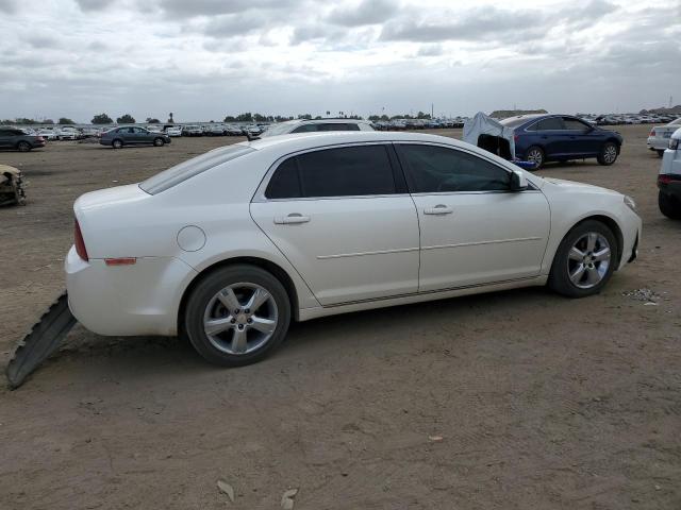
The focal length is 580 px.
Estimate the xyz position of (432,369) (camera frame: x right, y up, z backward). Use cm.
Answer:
(63, -78, -400)

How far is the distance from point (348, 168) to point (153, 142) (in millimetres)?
40551

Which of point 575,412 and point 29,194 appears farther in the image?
point 29,194

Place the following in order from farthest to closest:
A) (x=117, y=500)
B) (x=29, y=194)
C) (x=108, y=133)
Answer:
(x=108, y=133) → (x=29, y=194) → (x=117, y=500)

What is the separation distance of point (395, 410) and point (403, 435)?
0.89 ft

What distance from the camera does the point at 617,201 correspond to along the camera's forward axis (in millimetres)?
5301

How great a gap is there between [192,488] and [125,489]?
324 millimetres

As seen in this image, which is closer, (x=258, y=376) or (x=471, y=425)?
(x=471, y=425)

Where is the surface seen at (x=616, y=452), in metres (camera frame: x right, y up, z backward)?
(1.40, -1.00, -2.97)

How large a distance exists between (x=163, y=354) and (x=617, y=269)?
161 inches

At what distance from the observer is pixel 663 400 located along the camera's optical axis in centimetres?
346

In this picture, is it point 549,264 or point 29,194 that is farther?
point 29,194

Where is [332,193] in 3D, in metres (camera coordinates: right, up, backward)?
(-0.06, 0.45, -4.32)

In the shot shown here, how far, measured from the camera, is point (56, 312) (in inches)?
172

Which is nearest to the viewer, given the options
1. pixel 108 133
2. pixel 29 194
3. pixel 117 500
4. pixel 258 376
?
pixel 117 500

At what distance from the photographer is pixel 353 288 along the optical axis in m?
4.36

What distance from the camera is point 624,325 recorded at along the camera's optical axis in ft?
15.2

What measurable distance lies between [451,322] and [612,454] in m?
1.97

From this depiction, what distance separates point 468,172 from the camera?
482cm

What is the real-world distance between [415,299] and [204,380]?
1.72m

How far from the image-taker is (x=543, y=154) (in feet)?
53.4

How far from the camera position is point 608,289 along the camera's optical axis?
217 inches

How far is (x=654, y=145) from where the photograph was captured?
19.7m
